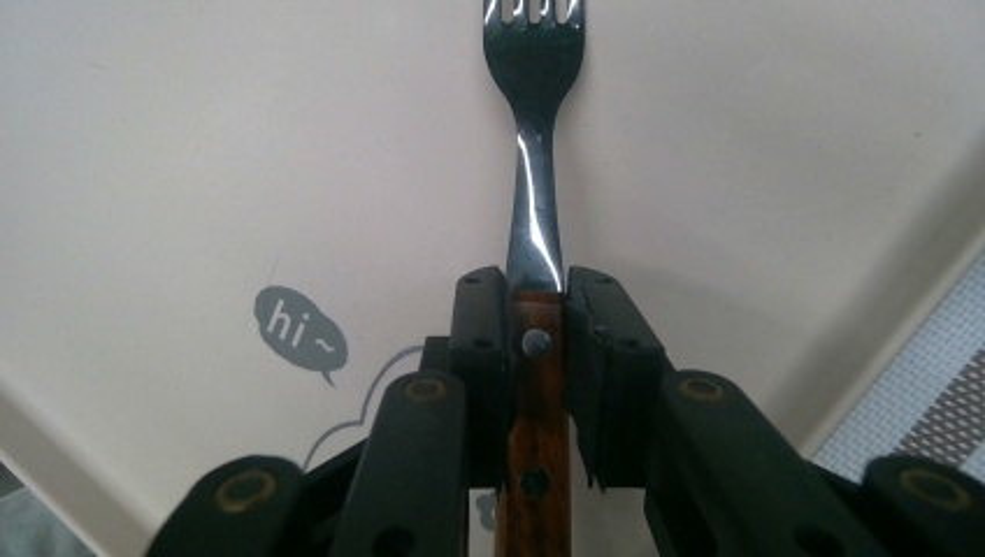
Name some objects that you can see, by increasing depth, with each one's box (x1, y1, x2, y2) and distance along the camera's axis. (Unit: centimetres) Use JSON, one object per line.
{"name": "gray woven placemat", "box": [815, 255, 985, 480], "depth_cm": 10.8}
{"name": "white tray", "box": [0, 0, 985, 555], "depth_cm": 11.2}

